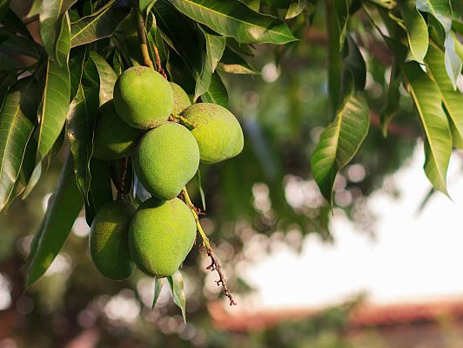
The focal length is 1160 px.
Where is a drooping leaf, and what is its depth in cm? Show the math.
Position in the image: (55, 95)
Edge pixels: (37, 163), (67, 17)
Size in pixels = √((67 − 37)² + (163 − 17)²) = 149 px
Real size ≈ 17.0 cm
Distance from the camera = focal length × real size ÷ size in pixels = 1160 × 17.0 ÷ 149 = 132.3 cm
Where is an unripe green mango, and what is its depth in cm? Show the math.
Position in the image: (112, 240)
Edge pixels: (110, 278), (113, 201)
Size in pixels = √((113 − 110)² + (278 − 201)²) = 77 px
Real size ≈ 9.2 cm
Distance from the camera = focal length × real size ÷ size in pixels = 1160 × 9.2 ÷ 77 = 138.6 cm
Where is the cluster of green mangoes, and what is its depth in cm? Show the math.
Position in the image: (156, 171)
Edge pixels: (126, 277), (173, 84)
Size in pixels = √((173 − 126)² + (277 − 84)²) = 199 px
Real size ≈ 23.0 cm
Distance from the camera = focal length × real size ÷ size in pixels = 1160 × 23.0 ÷ 199 = 134.1 cm
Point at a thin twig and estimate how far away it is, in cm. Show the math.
Position in the image: (209, 249)
Edge pixels: (183, 187), (231, 305)
Size in pixels = √((231 − 183)² + (305 − 187)²) = 127 px
Real size ≈ 15.1 cm
Distance from the camera = focal length × real size ÷ size in pixels = 1160 × 15.1 ÷ 127 = 137.9 cm
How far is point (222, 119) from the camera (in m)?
1.371
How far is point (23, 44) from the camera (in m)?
1.551
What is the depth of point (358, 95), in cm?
169.8
